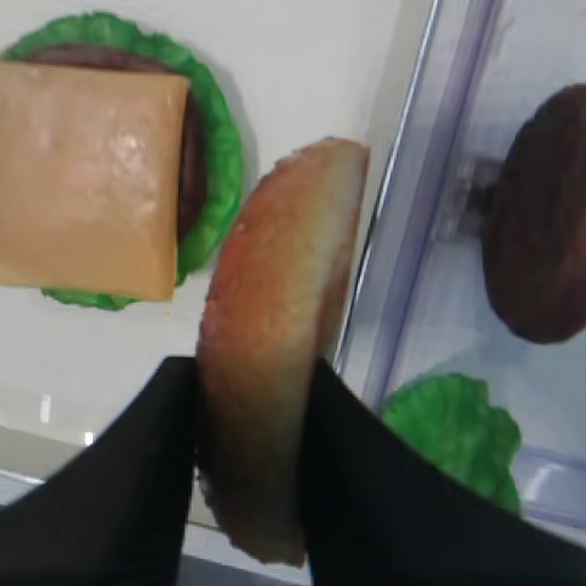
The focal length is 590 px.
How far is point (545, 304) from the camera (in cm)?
18.0
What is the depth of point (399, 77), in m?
0.251
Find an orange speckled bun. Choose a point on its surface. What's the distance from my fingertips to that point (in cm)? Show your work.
Where the fingertips would meet: at (243, 396), depth ≈ 12.2 cm
Orange speckled bun: at (275, 299), depth ≈ 9.9 cm
Ahead = object depth - fingertip depth = 9.9 - 12.2 = -2.3 cm
Right of the fingertips ≈ 0.5 cm
Down from the fingertips ≈ -2.1 cm
Straight-line distance = sqrt(ahead^2 + right^2 + down^2) = sqrt((-2.3)^2 + 0.5^2 + (-2.1)^2) = 3.2 cm
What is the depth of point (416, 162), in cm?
25.4
